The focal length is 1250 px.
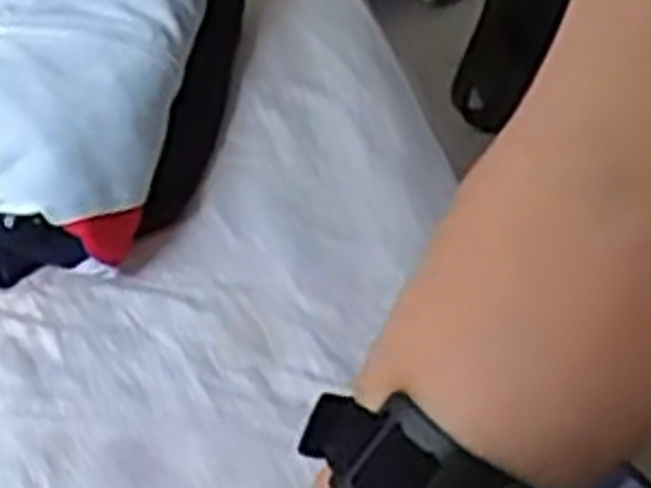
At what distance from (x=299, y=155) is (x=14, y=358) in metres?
0.270

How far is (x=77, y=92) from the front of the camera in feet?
2.623

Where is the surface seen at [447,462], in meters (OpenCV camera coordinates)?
(0.032, 0.060, 0.357)

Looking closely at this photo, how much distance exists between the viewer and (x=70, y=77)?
2.663 ft

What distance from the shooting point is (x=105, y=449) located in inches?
27.81

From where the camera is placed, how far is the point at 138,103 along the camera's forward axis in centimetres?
80.8

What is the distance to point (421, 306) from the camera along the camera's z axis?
14.65 inches

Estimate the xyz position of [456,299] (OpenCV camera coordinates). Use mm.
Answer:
(35, 16, 368)

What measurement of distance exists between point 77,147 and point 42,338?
121 mm

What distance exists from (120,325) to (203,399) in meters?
0.073

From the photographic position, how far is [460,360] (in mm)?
367

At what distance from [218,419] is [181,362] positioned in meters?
0.047

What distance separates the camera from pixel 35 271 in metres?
0.786

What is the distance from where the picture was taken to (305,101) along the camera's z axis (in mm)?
949

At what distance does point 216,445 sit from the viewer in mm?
721

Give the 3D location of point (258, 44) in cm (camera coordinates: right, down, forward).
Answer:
(-5.2, -15.2, 96.3)
